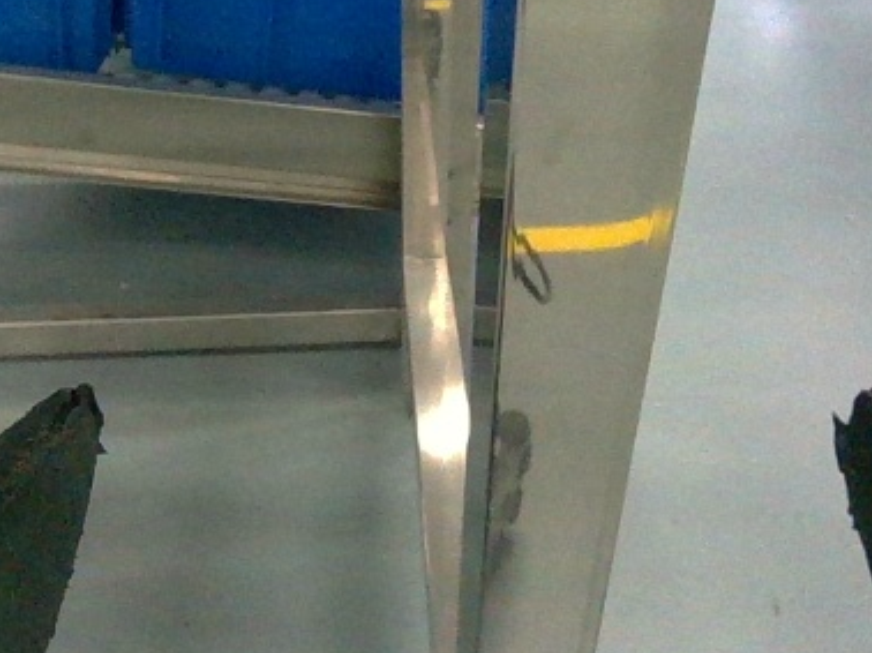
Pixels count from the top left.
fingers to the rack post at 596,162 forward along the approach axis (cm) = 9.9
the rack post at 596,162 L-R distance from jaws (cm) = right by 3.6
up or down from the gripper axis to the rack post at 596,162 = down
